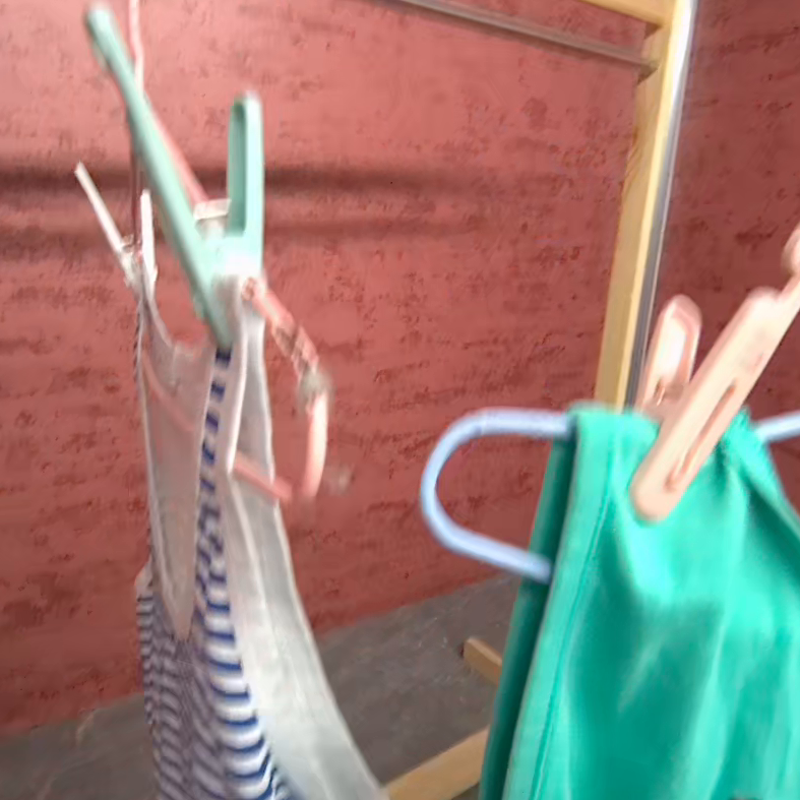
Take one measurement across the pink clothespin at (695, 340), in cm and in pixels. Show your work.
Real size ≈ 3.2 cm
Edges: (657, 317), (758, 379)
Size in pixels = √((758 − 657)² + (379 − 317)²) = 119 px
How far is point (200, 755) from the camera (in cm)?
24.0
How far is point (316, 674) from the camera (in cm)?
23.8
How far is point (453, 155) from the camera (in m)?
0.743
